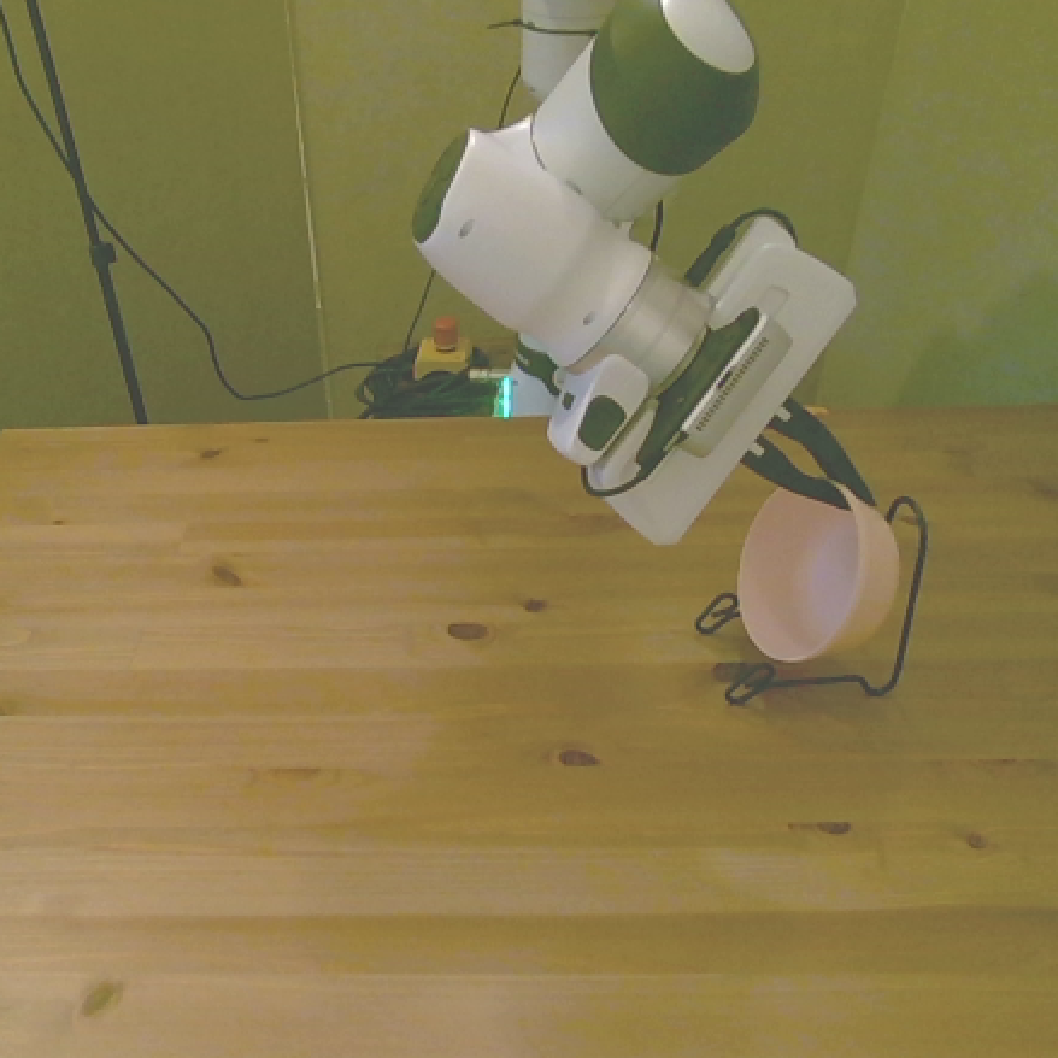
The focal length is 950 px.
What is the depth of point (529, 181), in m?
0.533
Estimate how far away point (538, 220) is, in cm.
52.8
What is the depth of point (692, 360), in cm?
56.1
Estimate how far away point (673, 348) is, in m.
0.546
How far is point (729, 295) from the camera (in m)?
0.568
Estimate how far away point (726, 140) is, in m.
0.521
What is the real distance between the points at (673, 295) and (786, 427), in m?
0.119
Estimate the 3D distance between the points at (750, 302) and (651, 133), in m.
0.122
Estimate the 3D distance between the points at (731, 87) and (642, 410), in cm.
18.0
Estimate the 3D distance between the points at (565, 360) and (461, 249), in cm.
9.1
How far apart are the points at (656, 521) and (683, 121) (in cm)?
23.2
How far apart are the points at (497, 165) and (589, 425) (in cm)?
15.7
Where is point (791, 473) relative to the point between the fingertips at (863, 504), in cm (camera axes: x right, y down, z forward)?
-5.4, -2.0, -1.9
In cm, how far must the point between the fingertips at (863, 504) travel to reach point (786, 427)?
8.1
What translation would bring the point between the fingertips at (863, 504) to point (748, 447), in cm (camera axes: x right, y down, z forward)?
-8.5, -3.6, -2.9
